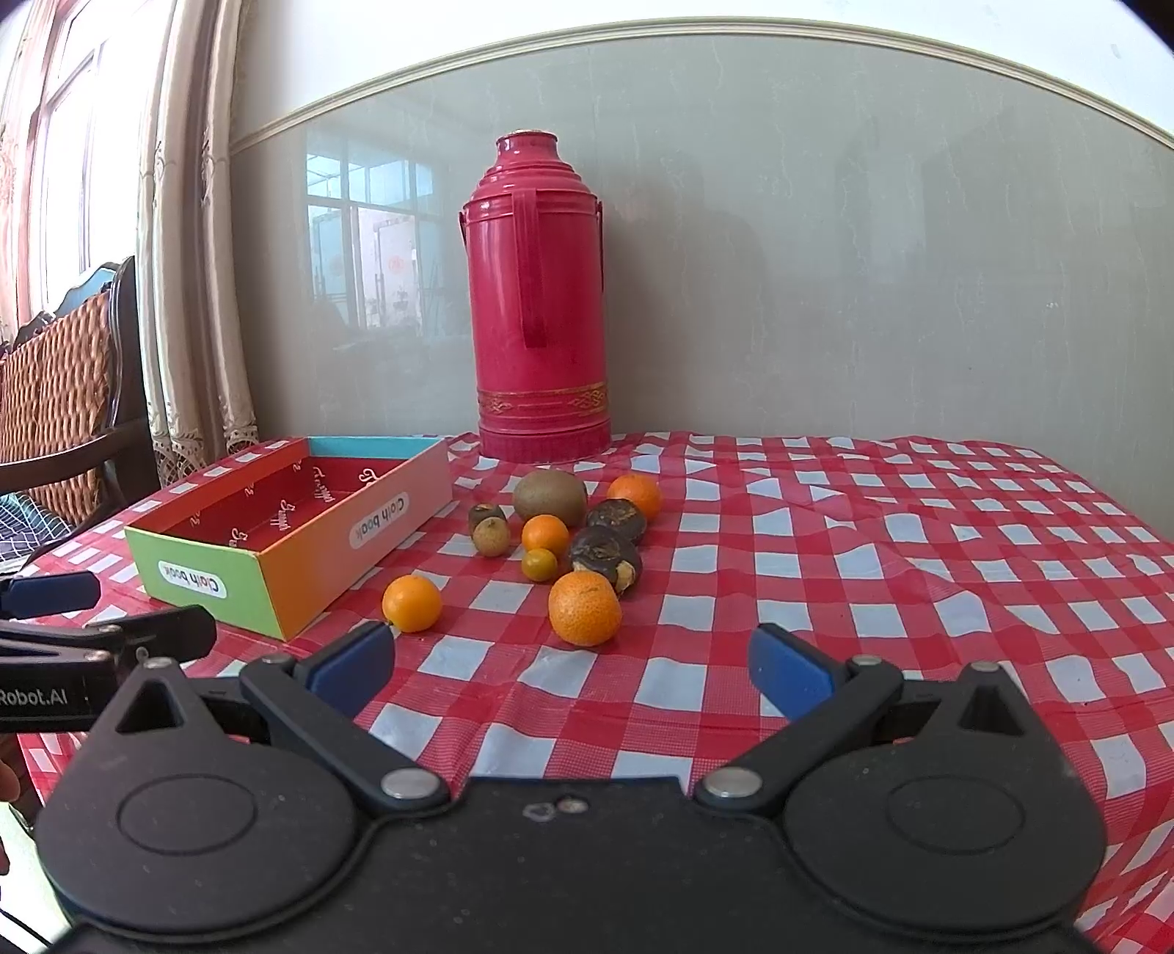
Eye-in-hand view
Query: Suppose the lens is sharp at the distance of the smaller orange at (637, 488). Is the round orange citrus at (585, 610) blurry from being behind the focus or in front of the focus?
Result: In front of the focus
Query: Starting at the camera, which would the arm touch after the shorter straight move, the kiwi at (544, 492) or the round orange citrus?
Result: The round orange citrus
